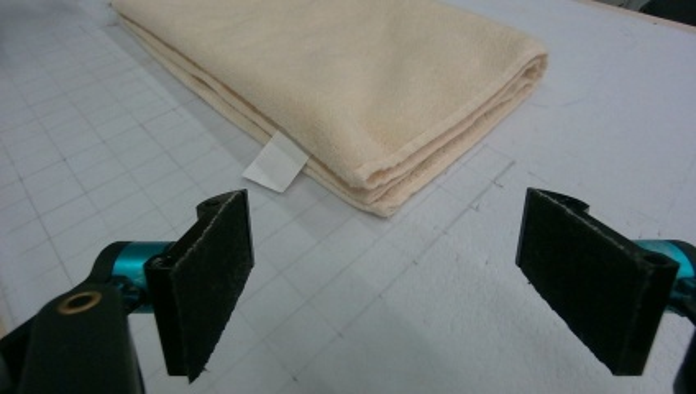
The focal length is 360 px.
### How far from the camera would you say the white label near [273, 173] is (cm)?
That's 20.0 centimeters.

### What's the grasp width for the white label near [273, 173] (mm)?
30 millimeters wide.

